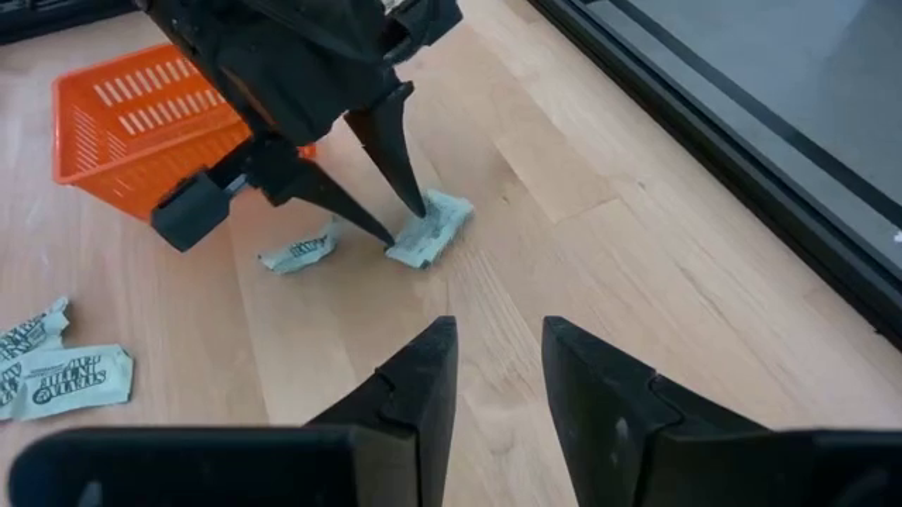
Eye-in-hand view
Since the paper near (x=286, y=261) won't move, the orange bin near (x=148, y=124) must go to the right in the image to meet it.
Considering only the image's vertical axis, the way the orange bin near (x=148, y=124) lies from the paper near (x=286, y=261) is up.
